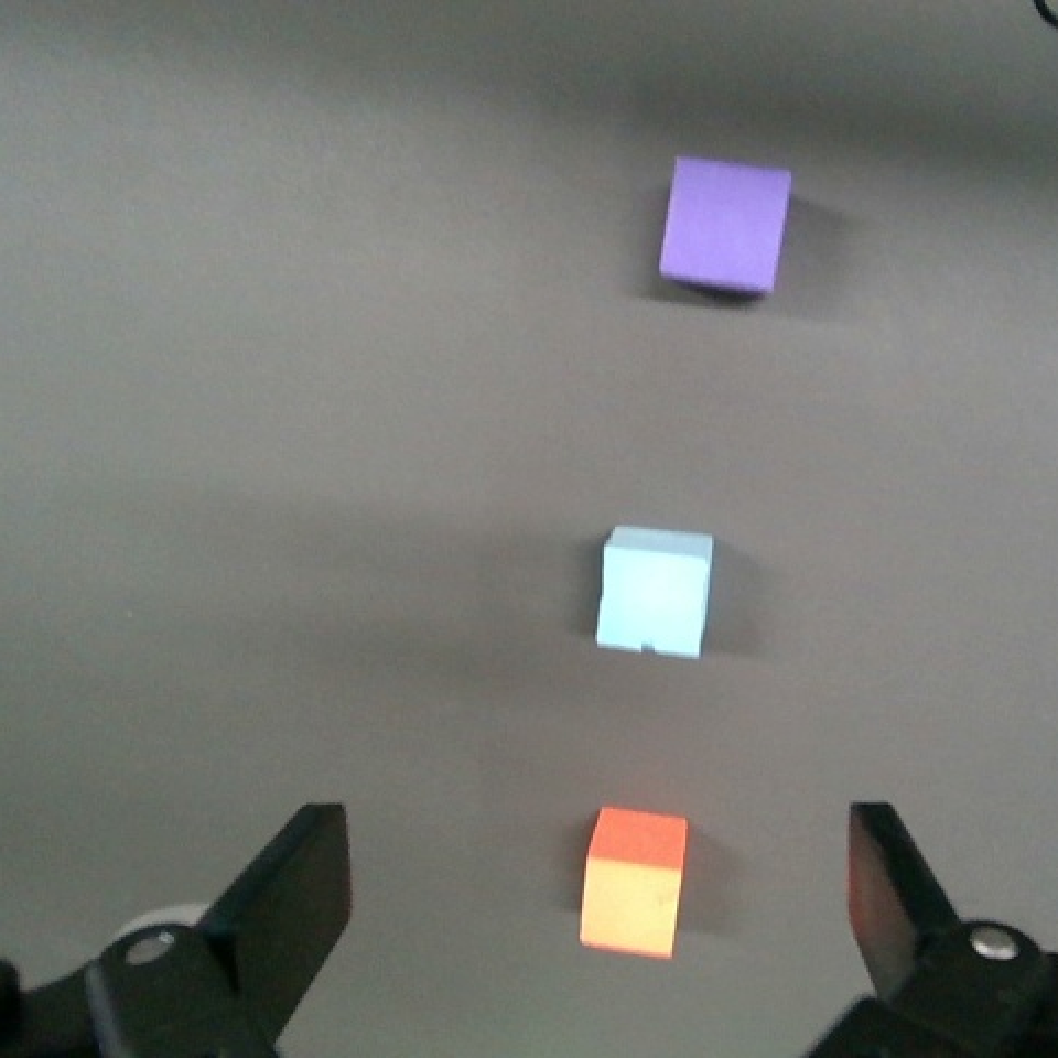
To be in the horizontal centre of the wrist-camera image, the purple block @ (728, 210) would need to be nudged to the left.
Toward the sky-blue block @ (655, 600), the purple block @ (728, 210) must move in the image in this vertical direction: down.
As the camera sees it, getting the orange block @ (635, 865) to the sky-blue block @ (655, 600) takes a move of 1.1 cm to the right, 17.3 cm up and 5.3 cm back.
